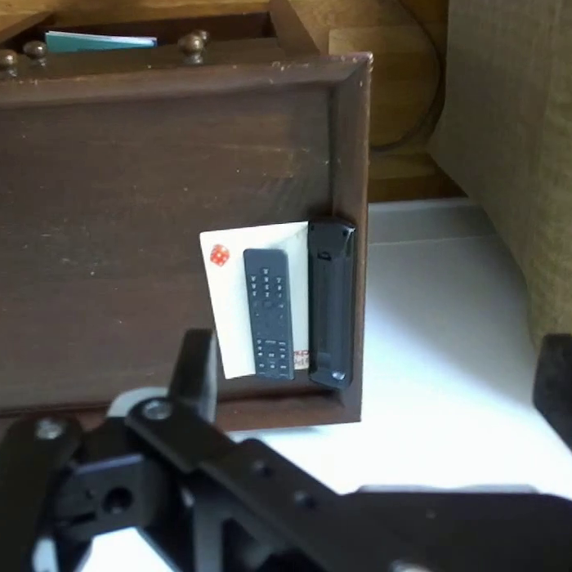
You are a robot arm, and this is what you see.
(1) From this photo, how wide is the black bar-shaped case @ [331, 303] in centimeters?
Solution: 4.6cm.
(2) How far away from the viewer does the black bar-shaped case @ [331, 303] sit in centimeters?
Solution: 61.6cm.
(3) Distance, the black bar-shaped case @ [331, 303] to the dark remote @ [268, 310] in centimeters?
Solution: 6.6cm.
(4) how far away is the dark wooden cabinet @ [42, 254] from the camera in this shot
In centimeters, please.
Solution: 62.2cm.
